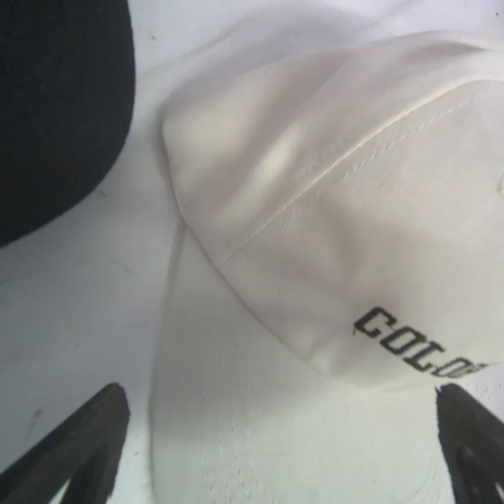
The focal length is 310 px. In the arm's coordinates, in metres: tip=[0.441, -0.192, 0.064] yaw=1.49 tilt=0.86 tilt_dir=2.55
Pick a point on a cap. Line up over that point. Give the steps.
Cap: at (415, 202)
Where the gripper would land: (233, 376)
Gap right in the image: about 0.024 m
Gap up in the image: about 0.053 m
Image right, in the arm's axes = (cos(yaw), sin(yaw)) = (cos(1.49), sin(1.49)) = (0.081, 0.997)
Image up, in the arm's axes = (-sin(yaw), cos(yaw)) = (-0.997, 0.081)
Move = gap right * image right + gap up * image up = 0.024 * (0.081, 0.997) + 0.053 * (-0.997, 0.081) = (-0.051, 0.028) m
Goal = tip + move = (0.441, -0.192) + (-0.051, 0.028) = (0.390, -0.164) m
Length of the move = sqrt((-0.051)^2 + 0.028^2) = 0.058 m
Lined up before moving (within 0.02 m)? 0.058 >= 0.02, so no
